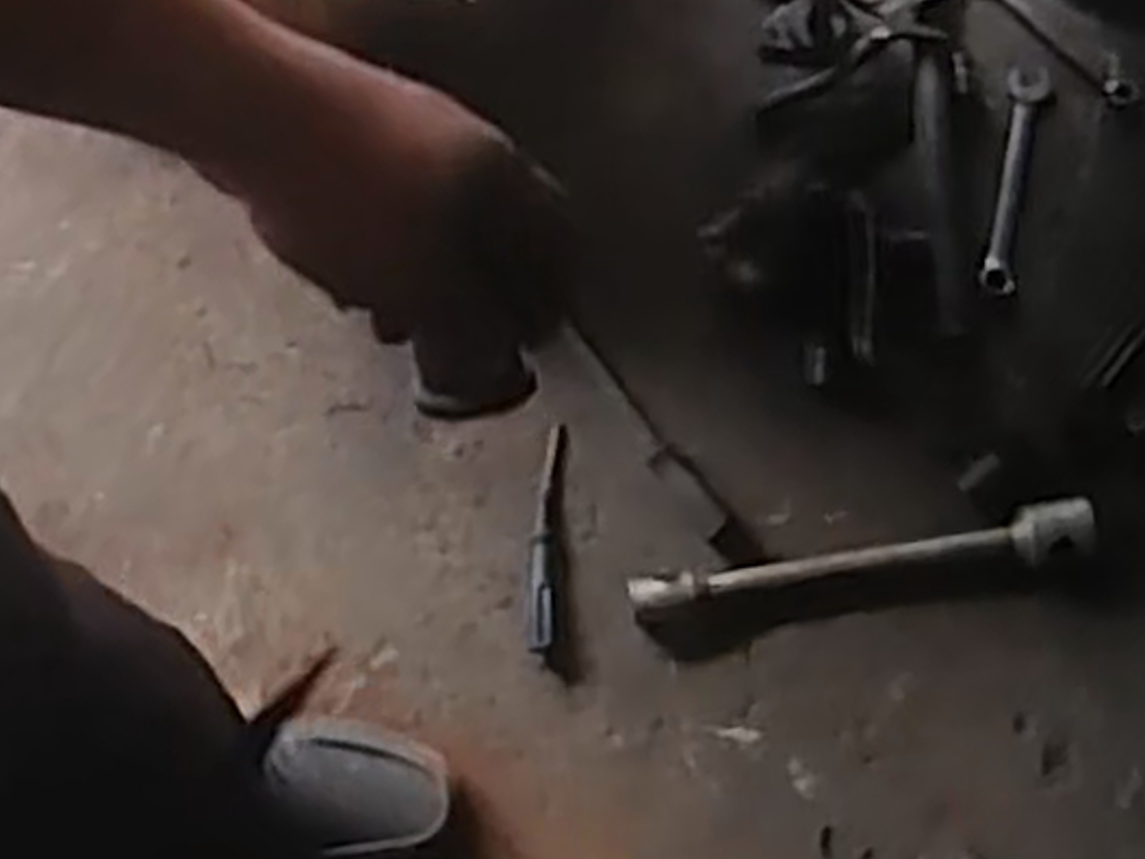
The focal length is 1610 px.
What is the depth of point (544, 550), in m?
1.393
